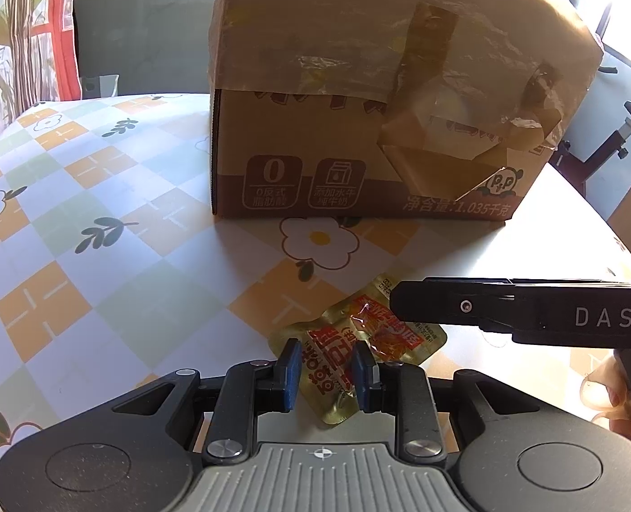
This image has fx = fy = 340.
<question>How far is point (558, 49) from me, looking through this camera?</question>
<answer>~16.4 cm</answer>
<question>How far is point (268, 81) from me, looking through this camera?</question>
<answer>~16.2 cm</answer>
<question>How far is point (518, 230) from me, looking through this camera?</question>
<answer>~31.1 cm</answer>
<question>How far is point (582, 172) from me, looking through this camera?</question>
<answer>~105.8 cm</answer>
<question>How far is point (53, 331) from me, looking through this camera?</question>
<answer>~14.2 cm</answer>
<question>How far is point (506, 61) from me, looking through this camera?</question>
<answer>~17.3 cm</answer>
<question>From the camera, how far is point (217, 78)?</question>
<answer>~15.6 cm</answer>
